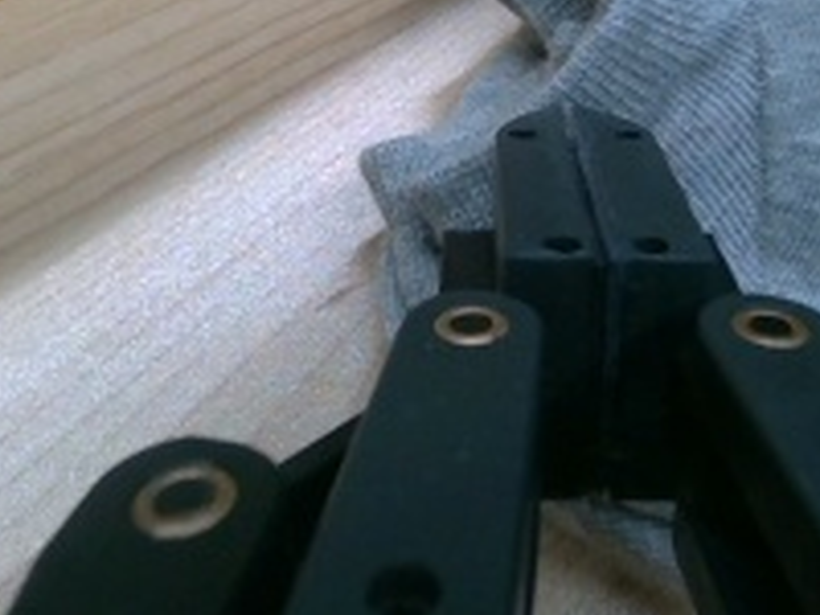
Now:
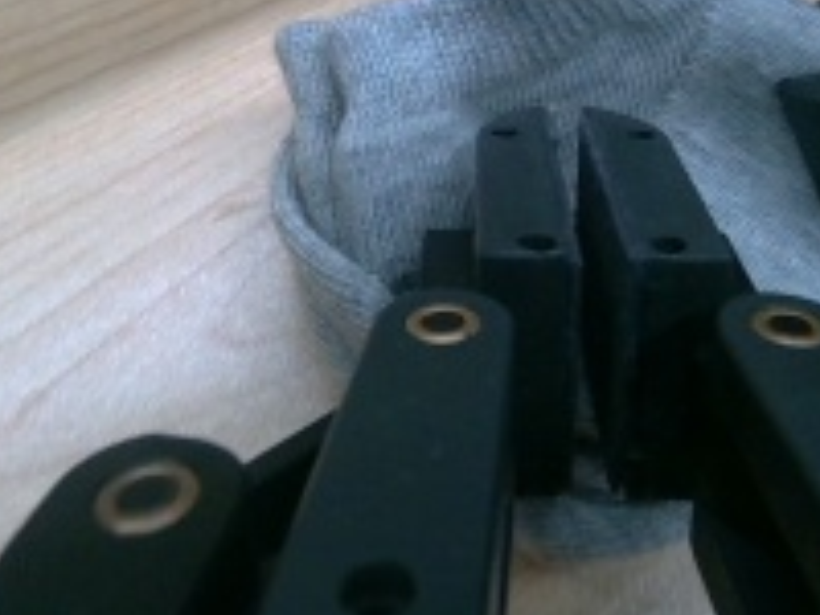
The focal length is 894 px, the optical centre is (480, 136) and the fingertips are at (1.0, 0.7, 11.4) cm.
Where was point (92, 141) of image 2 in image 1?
[171, 239]
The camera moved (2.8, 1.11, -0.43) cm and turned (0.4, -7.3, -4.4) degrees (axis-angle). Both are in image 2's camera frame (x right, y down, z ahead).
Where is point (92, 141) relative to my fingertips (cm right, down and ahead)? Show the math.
Match in image 1: (171, 239)
Lens distortion: small
Without the rotation = (171, 239) rotated by (-0.4, 7.3, 4.4) degrees = (287, 223)
Disparity in x = 287 - 92 = 195 px
Pixels from centre = 287 - 480 = -193 px
Depth = (focal length * move right - pixels from centre * move ahead) / disparity = (894 * 2.8 - (-193) * (-0.43)) / 195 = (2503.2 - 82.99) / 195 = 2420.21 / 195 = 12.4 cm
Right of the camera = (x - centre x) * depth / focal length = (92 - 480) * 12.4 / 894 = -5.4 cm
Down from the camera = (y - centre y) * depth / focal length = (141 - 136) * 12.4 / 894 = 0.1 cm
From the fingertips = (right, down, depth) - fingertips = (-5.4, 0.1, 12.4) - (1.0, 0.7, 11.4) = (-6.4, -0.6, 1.0) cm
Would closing now pinch that exact spot? no
